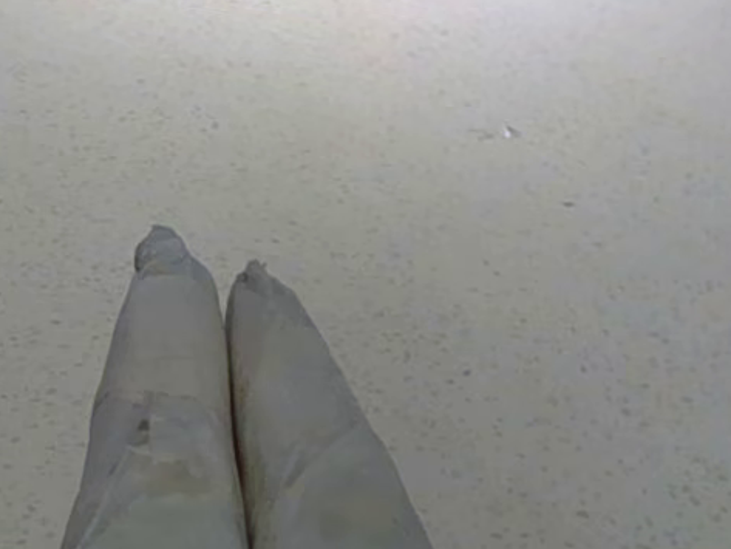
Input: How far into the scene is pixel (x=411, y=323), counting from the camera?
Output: approx. 44.6 centimeters
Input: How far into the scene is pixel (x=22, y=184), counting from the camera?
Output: approx. 48.0 centimeters
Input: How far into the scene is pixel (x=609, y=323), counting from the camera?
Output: approx. 47.3 centimeters
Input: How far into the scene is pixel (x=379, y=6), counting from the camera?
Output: approx. 72.3 centimeters
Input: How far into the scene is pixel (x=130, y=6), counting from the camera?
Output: approx. 66.7 centimeters
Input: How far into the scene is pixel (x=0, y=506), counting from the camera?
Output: approx. 32.1 centimeters
